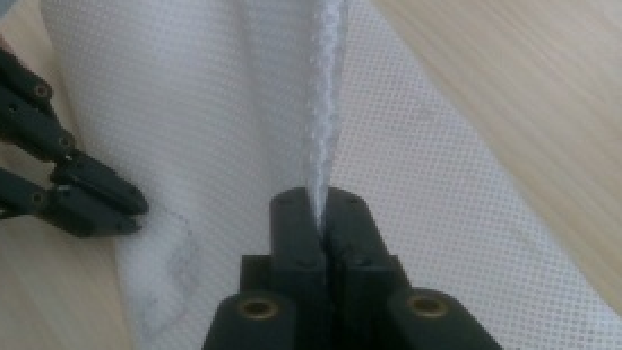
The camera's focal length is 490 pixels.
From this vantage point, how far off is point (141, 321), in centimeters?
21.8 cm

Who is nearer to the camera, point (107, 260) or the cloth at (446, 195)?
Point (107, 260)

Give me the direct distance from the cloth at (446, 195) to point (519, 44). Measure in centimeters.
11.2 cm

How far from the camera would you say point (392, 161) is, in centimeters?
27.0 cm

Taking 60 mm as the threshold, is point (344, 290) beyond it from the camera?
Yes

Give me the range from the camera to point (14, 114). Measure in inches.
7.4 in

